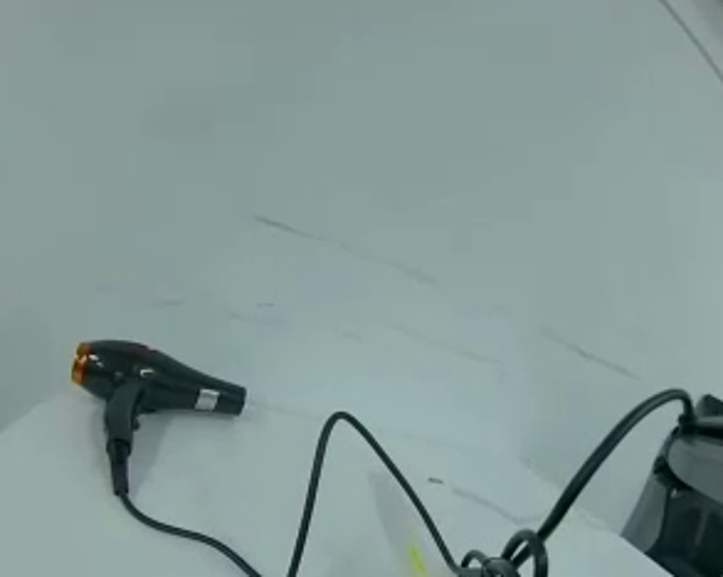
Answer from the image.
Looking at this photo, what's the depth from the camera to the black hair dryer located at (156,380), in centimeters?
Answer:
approx. 49 cm
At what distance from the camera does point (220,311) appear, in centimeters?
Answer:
approx. 64 cm
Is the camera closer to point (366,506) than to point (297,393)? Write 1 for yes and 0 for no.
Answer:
1
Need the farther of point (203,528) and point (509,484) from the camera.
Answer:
point (509,484)
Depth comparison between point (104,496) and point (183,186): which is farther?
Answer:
point (183,186)
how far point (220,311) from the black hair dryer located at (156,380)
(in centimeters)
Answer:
approx. 18 cm
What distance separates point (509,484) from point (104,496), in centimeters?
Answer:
approx. 62 cm
